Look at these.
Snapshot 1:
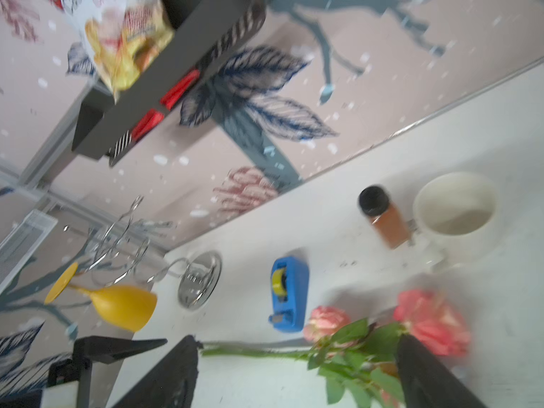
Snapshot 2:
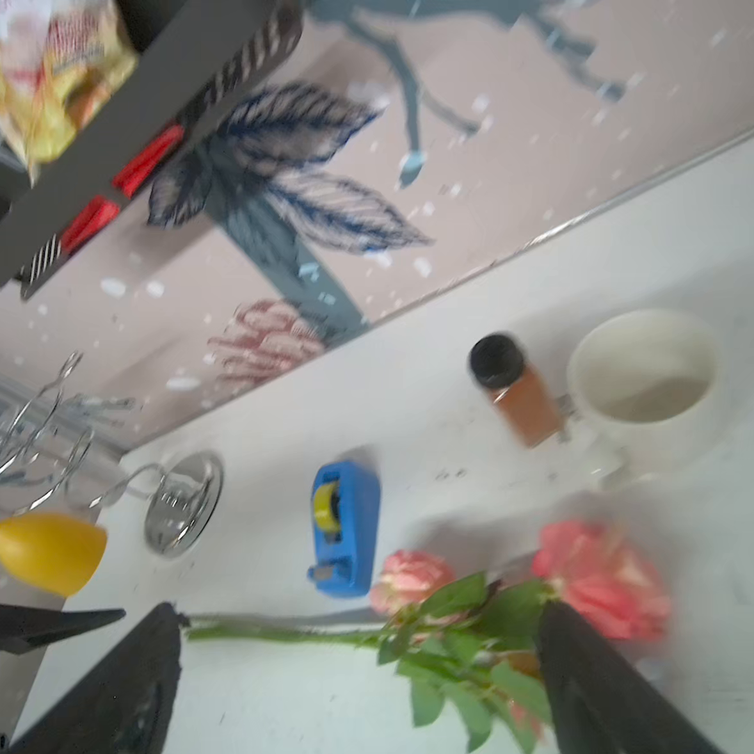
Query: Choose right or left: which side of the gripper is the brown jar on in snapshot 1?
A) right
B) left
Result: A
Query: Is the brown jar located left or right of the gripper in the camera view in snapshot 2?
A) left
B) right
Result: B
